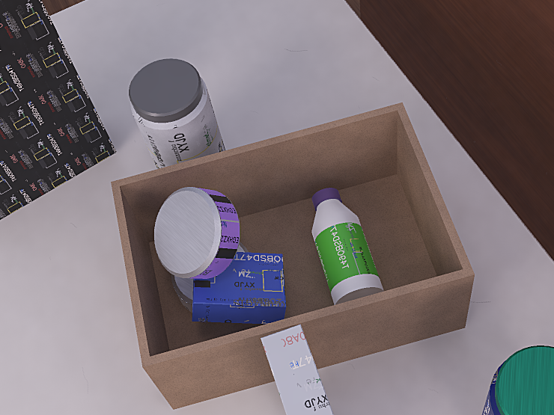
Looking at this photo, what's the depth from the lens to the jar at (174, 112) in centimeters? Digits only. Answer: 84
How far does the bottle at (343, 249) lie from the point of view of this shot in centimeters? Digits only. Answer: 84
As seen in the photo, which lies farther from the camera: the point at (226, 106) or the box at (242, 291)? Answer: point at (226, 106)
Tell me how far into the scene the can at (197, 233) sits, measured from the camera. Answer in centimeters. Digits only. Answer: 77
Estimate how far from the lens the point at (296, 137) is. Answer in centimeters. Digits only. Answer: 84
